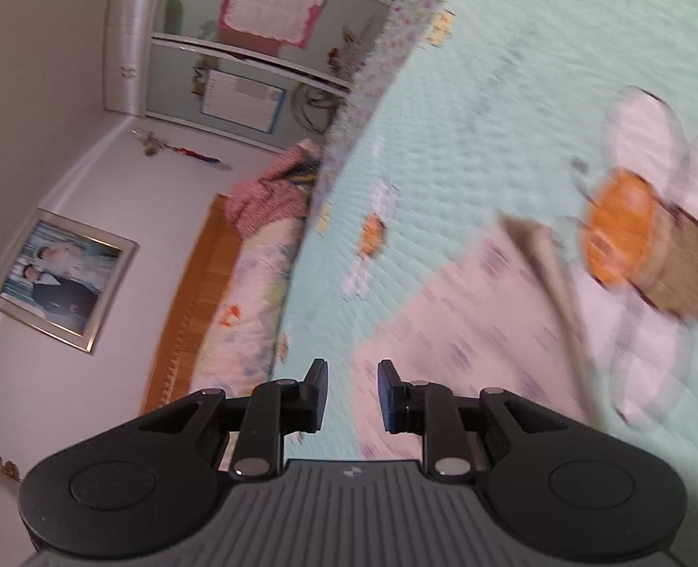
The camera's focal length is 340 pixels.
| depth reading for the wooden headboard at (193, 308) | 1.6 meters |
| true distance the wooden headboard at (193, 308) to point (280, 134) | 1.5 meters |
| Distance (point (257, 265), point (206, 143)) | 1.7 meters |
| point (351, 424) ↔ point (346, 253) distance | 0.3 meters |
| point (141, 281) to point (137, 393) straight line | 0.6 meters |
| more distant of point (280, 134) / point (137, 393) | Point (280, 134) |
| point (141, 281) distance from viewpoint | 1.7 meters |
